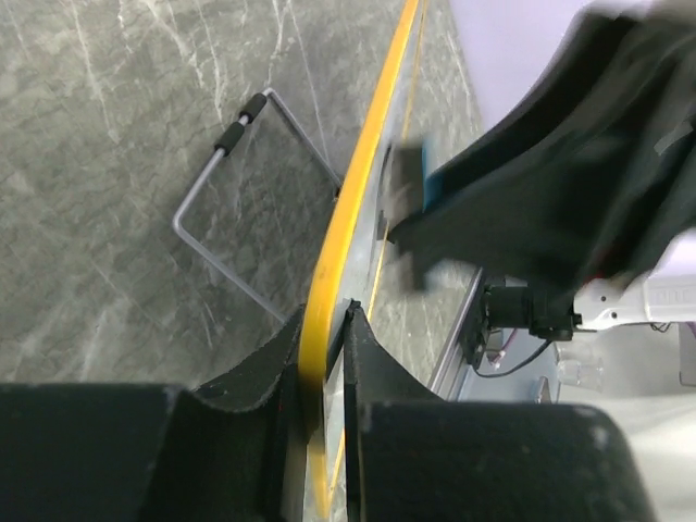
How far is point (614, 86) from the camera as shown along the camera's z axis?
0.13 metres

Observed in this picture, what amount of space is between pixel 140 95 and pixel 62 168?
0.06 metres

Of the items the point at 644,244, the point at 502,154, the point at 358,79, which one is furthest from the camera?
the point at 358,79

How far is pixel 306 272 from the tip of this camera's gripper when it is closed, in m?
0.20

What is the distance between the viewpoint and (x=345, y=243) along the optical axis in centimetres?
11.1

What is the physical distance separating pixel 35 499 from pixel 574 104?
0.671ft

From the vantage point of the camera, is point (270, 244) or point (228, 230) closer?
point (228, 230)

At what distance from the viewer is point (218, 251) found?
28.0cm

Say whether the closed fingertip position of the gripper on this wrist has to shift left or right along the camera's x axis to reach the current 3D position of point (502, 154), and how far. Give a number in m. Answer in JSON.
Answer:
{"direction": "right", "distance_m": 0.076}

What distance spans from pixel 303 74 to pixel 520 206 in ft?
0.85

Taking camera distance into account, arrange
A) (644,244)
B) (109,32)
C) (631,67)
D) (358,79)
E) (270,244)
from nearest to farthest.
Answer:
(631,67)
(644,244)
(109,32)
(270,244)
(358,79)

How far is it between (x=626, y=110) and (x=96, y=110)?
0.24 m

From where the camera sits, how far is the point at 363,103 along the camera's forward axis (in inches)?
16.84

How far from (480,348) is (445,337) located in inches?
3.83

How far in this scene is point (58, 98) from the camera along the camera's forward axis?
0.21 meters

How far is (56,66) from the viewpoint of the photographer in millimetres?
210

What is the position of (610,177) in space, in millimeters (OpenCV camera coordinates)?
(92, -30, 146)

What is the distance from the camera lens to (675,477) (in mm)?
1196

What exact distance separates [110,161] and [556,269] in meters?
0.23

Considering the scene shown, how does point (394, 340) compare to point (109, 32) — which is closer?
point (109, 32)

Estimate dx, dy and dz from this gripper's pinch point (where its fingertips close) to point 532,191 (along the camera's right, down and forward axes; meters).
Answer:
(0.076, -0.045, 0.010)

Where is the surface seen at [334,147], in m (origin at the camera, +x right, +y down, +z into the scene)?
(-0.011, -0.106, 0.386)

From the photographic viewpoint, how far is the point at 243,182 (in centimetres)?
30.0

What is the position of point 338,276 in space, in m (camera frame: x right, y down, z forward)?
(-0.002, 0.003, 0.108)

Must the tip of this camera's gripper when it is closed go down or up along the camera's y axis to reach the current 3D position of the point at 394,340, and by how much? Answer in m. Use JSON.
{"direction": "down", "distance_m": 0.064}

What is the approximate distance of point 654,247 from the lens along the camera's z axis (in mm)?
154

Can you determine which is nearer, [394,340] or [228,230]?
[228,230]
